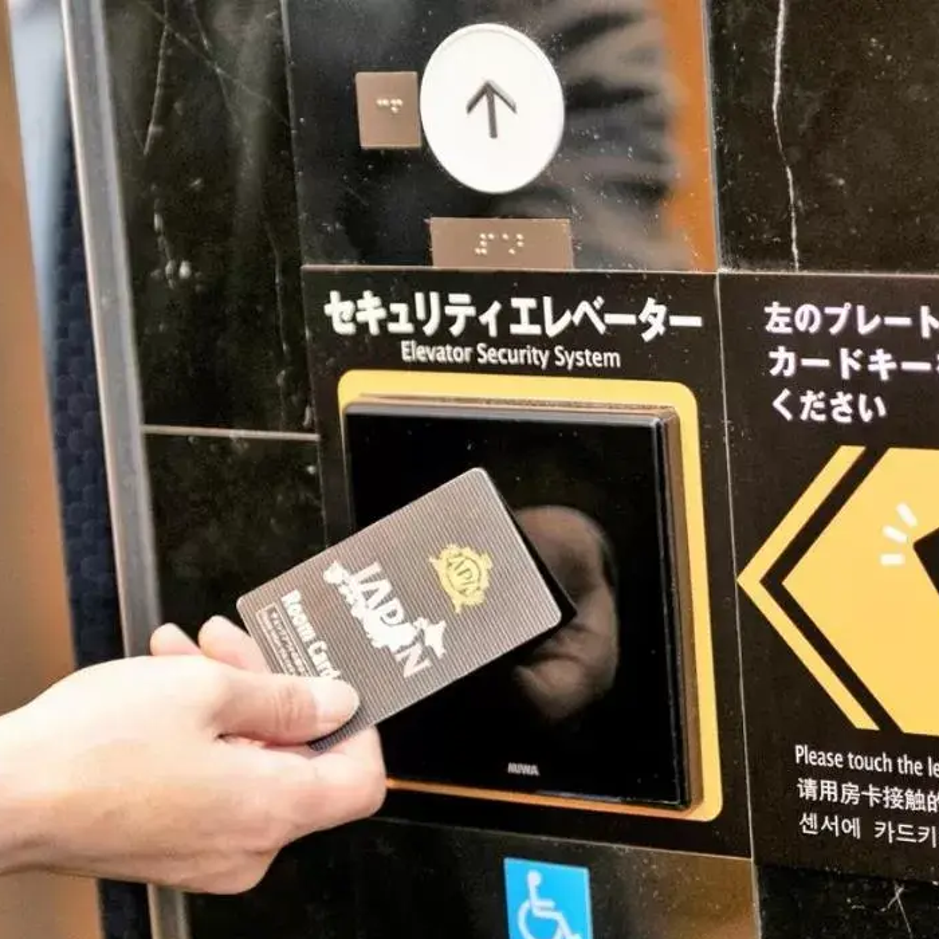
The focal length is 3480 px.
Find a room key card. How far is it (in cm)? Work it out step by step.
Location: (408, 604)
Edges: (267, 655), (531, 551)
Span in pixels = √((531 - 267)² + (655 - 551)²) = 284 px
Actual span ≈ 7.8 cm
Distance = focal length · actual span / span in pixels = 3480 · 7.8 / 284 = 95.6 cm
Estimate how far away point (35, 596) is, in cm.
105.0
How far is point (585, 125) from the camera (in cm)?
91.2
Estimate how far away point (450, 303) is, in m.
0.947
